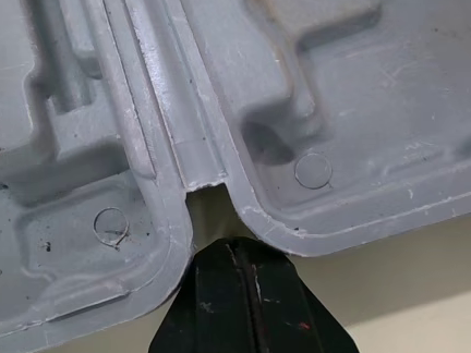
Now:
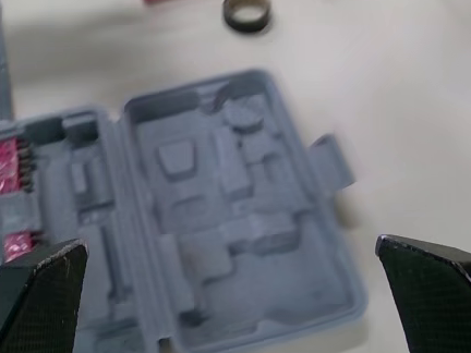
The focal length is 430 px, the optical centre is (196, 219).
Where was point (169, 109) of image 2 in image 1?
out of view
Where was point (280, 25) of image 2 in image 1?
out of view
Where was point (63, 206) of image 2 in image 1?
out of view
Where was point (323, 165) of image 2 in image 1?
out of view
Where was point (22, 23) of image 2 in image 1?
out of view
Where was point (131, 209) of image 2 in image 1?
out of view
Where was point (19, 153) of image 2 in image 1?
out of view
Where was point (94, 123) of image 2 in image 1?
out of view
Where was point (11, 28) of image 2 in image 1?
out of view
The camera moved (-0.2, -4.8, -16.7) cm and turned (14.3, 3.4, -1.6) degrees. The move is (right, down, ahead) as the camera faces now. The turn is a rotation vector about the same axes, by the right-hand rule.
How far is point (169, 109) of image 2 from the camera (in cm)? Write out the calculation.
Same point in image 1: out of view, so can't triangulate
Depth by eye ≈ 32.9 cm
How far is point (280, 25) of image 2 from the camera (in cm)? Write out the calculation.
Same point in image 1: out of view, so can't triangulate
Depth by eye ≈ 37.4 cm
